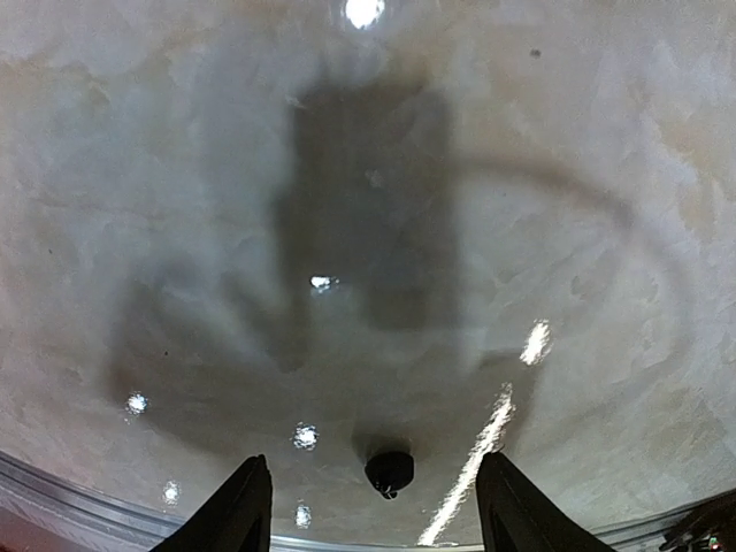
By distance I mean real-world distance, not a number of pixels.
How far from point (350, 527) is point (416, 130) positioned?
0.177m

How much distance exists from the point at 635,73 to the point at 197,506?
24.3 cm

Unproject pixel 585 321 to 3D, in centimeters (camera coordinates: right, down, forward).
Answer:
(6.8, 1.5, 10.9)

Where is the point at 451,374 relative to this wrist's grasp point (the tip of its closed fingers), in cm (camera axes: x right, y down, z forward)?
(2.4, -2.2, 2.4)

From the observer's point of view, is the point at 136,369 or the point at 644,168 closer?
the point at 644,168

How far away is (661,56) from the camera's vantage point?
0.072 metres

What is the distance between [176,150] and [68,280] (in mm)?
61

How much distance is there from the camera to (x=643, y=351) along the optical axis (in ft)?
0.383

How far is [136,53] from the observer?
0.238 ft

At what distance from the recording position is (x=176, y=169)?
87mm

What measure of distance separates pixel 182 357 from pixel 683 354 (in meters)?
0.185

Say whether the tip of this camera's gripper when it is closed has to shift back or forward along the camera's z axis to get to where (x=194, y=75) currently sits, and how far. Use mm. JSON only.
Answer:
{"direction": "back", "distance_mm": 17}

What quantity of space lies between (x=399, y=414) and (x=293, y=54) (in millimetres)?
110

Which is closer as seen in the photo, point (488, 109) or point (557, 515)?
point (557, 515)

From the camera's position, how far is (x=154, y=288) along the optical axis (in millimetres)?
102

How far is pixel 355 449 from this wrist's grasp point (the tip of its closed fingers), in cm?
4.2

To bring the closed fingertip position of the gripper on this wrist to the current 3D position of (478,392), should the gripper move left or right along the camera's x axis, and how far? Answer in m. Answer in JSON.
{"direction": "right", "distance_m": 0.035}

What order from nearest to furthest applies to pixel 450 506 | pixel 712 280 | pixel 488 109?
pixel 488 109
pixel 712 280
pixel 450 506

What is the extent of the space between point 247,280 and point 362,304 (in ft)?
0.103

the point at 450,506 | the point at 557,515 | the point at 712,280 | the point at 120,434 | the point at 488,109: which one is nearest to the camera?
the point at 557,515

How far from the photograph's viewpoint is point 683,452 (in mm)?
155

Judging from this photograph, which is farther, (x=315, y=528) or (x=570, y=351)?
(x=315, y=528)

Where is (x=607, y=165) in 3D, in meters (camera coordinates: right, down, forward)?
(0.062, -0.029, 0.087)

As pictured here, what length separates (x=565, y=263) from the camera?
0.329 ft

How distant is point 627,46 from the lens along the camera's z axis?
0.072 m

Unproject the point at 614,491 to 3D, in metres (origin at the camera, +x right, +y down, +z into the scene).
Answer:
(0.136, 0.120, 0.165)

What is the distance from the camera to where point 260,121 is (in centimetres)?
8.3
